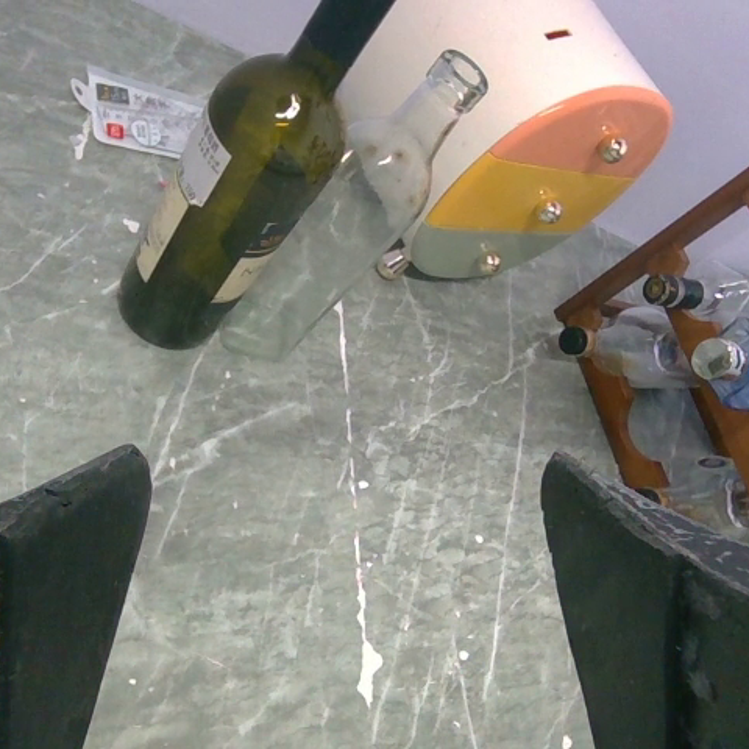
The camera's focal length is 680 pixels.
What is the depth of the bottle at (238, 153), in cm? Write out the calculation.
Actual span ≈ 7.0 cm
Edge pixels: (194, 131), (316, 194)
Apparent span = √((316 - 194)² + (194 - 131)²) = 137 px
Depth = focal length × actual span / apparent span = 680 × 7.0 / 137 = 34.7 cm
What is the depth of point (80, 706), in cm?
11.4
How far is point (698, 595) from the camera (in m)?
0.078
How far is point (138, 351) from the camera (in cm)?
45.7
